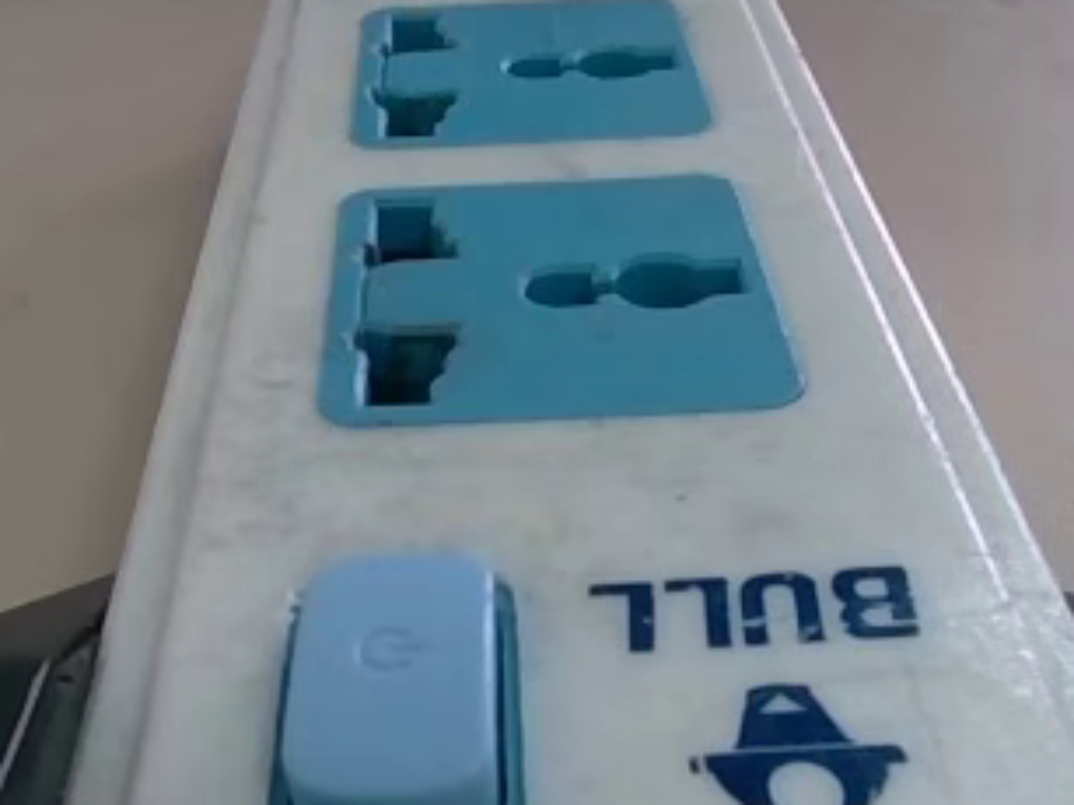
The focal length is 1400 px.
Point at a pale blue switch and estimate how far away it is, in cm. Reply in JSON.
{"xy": [393, 722], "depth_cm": 6.8}
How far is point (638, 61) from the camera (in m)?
0.140
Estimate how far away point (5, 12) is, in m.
0.240
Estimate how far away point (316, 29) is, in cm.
15.0
